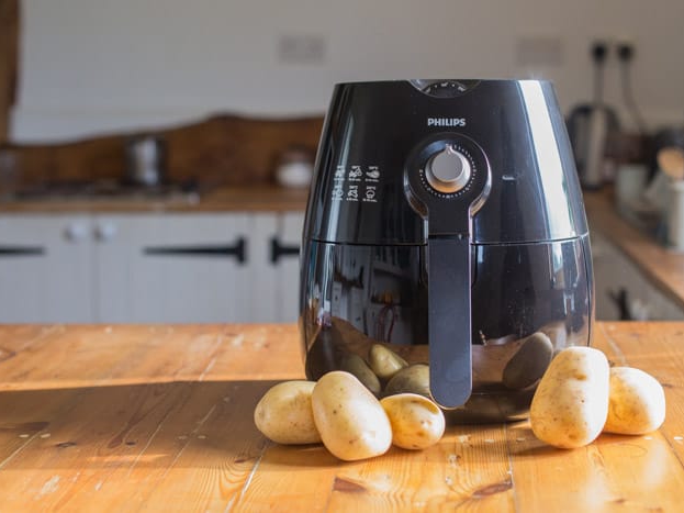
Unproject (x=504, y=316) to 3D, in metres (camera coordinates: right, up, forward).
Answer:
(0.12, -0.04, 0.78)

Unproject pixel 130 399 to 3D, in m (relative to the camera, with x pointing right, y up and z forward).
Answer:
(-0.17, -0.12, 0.88)

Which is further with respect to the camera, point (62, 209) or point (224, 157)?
point (224, 157)

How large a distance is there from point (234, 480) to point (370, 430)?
9cm

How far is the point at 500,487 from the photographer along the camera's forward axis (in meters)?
0.67

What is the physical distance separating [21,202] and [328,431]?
2.56m

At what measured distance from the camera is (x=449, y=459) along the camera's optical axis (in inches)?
28.5

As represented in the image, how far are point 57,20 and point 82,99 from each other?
0.28m

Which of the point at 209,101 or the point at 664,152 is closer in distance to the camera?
the point at 664,152

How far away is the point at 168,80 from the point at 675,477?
10.4 feet

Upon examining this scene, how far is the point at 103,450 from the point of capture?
75 cm

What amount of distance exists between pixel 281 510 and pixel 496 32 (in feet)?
10.3

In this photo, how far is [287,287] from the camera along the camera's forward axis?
307 centimetres

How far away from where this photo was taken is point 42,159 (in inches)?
144

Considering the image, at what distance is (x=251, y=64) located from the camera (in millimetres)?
3647

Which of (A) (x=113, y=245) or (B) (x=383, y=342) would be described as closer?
(B) (x=383, y=342)

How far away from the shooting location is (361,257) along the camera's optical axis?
79 centimetres

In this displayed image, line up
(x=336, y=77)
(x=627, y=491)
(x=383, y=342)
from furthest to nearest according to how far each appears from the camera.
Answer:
1. (x=336, y=77)
2. (x=383, y=342)
3. (x=627, y=491)

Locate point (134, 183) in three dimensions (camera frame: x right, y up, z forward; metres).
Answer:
(-0.67, 0.23, 3.46)

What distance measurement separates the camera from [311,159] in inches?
139

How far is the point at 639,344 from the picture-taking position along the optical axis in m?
1.07

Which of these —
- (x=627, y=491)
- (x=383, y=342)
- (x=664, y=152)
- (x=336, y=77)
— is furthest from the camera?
(x=336, y=77)

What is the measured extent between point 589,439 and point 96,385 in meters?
0.43
